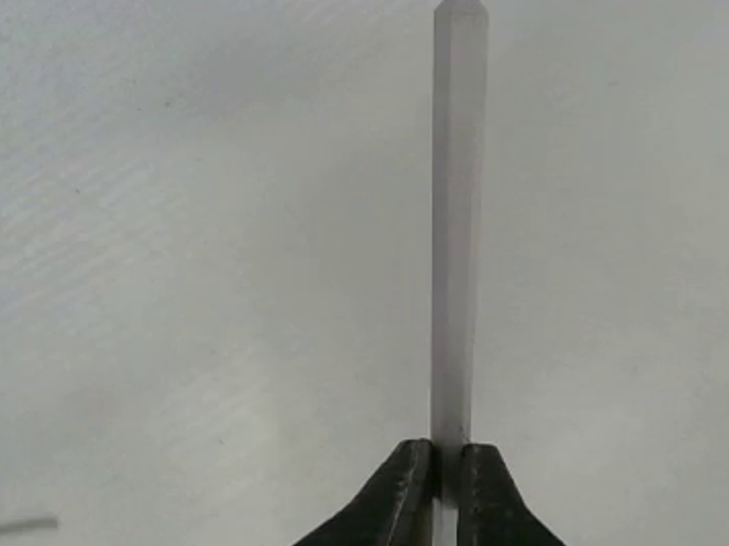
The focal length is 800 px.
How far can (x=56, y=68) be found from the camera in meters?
0.195

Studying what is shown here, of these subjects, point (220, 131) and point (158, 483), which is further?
point (158, 483)

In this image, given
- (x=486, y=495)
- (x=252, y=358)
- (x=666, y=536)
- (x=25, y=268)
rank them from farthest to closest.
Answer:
1. (x=666, y=536)
2. (x=252, y=358)
3. (x=25, y=268)
4. (x=486, y=495)

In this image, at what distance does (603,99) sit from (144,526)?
0.595 ft

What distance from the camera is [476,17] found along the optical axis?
0.211 metres

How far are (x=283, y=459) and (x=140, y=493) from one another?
0.134 ft

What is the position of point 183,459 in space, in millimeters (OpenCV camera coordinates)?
(-51, 53, 231)

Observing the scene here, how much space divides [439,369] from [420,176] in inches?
2.28

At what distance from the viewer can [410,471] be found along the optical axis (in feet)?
0.416

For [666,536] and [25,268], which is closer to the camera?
[25,268]

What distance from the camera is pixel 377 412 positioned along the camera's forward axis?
0.243m

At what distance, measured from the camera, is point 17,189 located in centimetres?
20.1

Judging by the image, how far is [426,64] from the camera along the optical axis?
215 mm

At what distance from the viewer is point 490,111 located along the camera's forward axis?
0.224 meters

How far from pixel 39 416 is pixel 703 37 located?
0.213 metres

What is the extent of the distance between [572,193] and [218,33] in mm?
107

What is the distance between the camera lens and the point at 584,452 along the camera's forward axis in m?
0.269

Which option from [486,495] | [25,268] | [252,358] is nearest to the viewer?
[486,495]

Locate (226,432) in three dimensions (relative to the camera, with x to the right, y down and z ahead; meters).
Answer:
(-0.039, 0.046, 0.232)

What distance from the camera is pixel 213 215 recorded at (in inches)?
8.40

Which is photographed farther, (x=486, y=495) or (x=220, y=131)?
(x=220, y=131)

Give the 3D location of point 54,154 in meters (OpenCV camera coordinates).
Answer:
(-0.071, -0.027, 0.200)

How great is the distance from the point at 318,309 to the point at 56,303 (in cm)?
6.6
